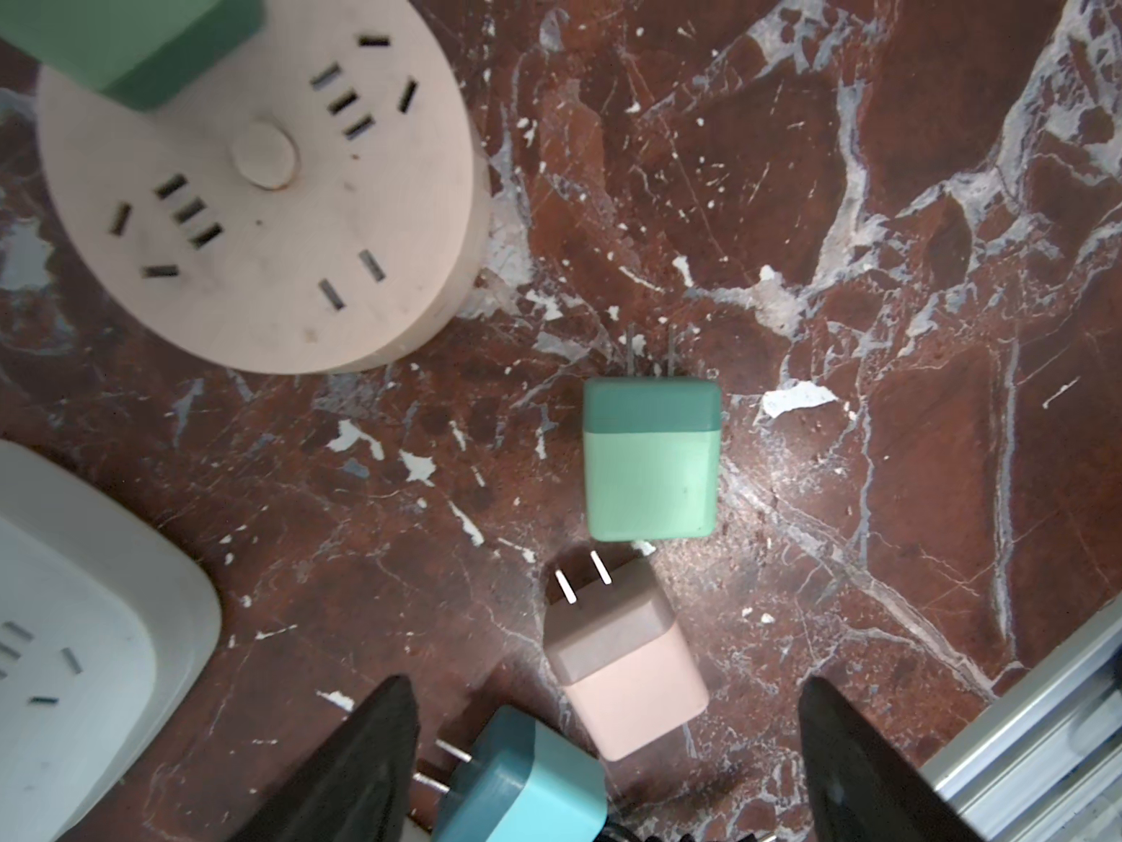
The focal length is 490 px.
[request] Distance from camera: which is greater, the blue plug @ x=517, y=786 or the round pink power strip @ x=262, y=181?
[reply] The blue plug
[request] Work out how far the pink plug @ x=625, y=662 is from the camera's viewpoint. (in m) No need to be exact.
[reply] 0.15 metres
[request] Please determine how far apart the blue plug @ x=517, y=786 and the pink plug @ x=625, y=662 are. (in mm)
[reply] 51 millimetres
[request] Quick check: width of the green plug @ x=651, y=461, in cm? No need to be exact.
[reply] 4 centimetres
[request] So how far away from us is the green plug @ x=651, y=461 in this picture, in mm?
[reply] 144 millimetres
